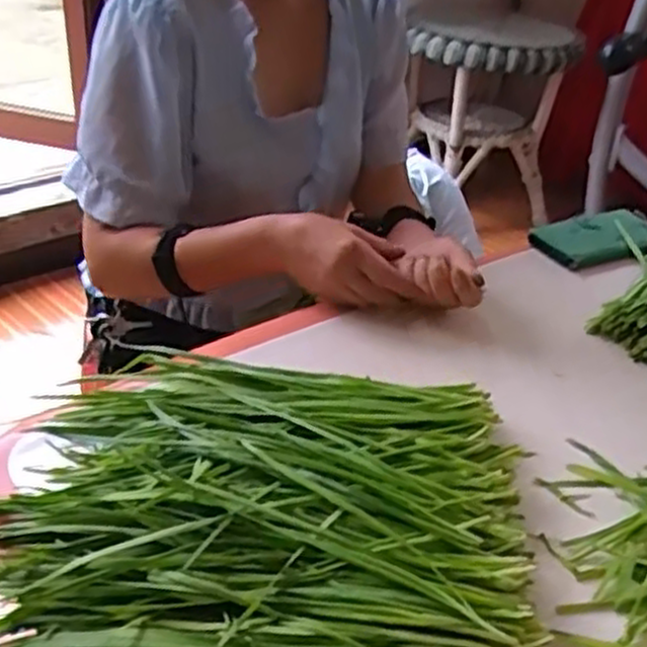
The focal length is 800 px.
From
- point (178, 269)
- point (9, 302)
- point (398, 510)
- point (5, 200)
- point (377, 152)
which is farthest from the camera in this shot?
point (5, 200)

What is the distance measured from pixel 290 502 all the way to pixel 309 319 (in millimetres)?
297

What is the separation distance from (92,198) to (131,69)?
0.137 metres

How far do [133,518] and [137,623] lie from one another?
7.1 cm

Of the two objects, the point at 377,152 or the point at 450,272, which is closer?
the point at 450,272

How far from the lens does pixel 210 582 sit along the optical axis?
45.2 centimetres

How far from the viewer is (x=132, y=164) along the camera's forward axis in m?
0.845

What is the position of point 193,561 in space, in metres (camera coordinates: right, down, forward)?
(-0.076, 0.139, 0.462)

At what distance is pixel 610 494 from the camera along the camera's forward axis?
587 mm

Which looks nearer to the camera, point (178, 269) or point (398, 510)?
point (398, 510)

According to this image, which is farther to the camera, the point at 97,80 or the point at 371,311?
the point at 97,80

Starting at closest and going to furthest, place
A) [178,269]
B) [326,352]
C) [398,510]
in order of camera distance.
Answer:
1. [398,510]
2. [326,352]
3. [178,269]

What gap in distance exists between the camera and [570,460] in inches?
24.16

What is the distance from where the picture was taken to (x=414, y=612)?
1.419ft

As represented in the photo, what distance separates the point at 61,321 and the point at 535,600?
1.727 metres

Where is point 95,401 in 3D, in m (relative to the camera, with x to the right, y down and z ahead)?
(-0.177, 0.061, 0.622)

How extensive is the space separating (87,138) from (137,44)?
4.30 inches

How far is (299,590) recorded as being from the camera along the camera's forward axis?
44.3cm

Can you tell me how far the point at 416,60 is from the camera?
2.748 metres

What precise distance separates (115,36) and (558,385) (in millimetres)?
562

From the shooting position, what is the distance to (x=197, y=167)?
2.741 ft

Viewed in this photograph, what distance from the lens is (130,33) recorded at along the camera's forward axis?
819 millimetres

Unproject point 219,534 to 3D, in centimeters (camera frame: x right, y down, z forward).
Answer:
(-6.3, 12.6, 47.4)
